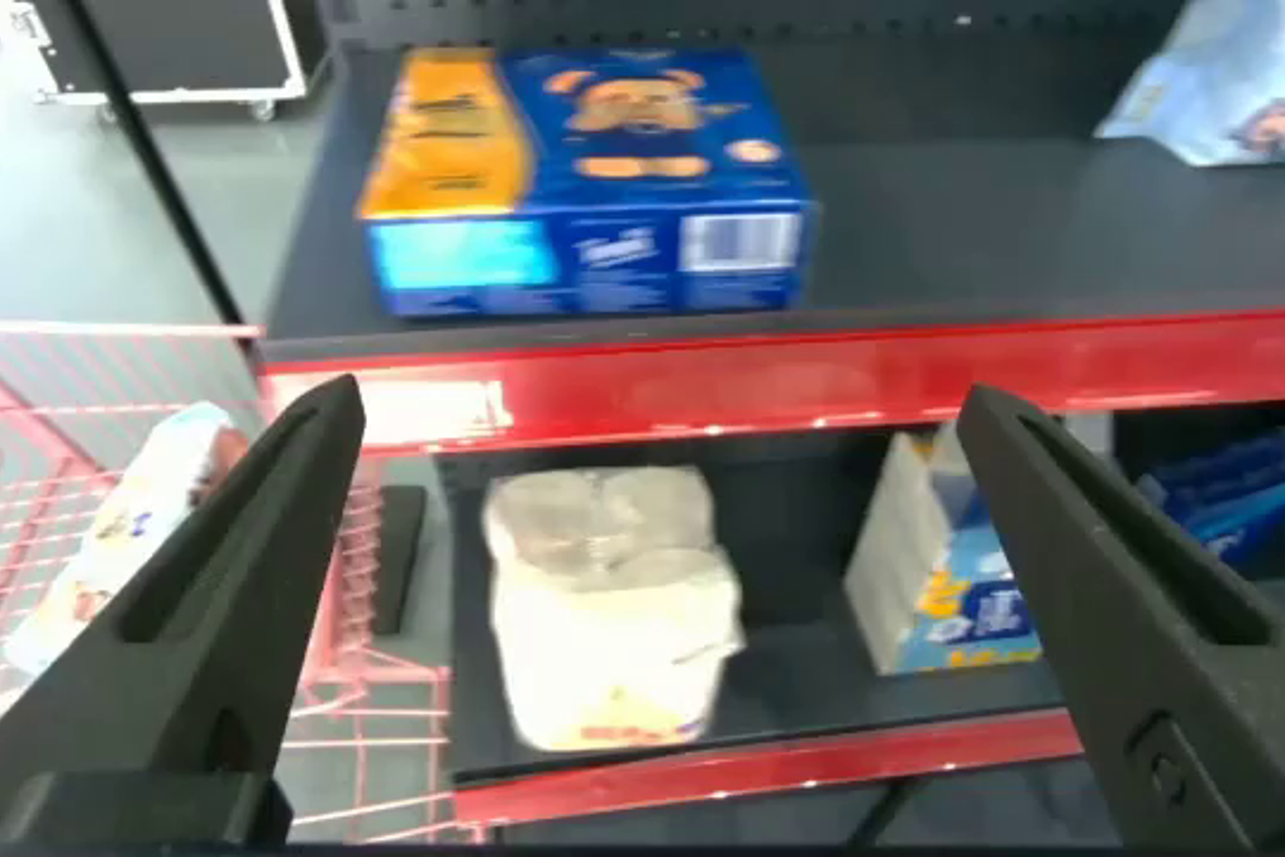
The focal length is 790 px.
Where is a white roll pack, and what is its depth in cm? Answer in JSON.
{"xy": [610, 596], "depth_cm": 49.7}
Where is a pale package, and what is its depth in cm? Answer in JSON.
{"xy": [122, 527], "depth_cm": 52.9}
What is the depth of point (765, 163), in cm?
28.0
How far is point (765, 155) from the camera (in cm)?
28.2
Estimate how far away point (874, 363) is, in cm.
29.9
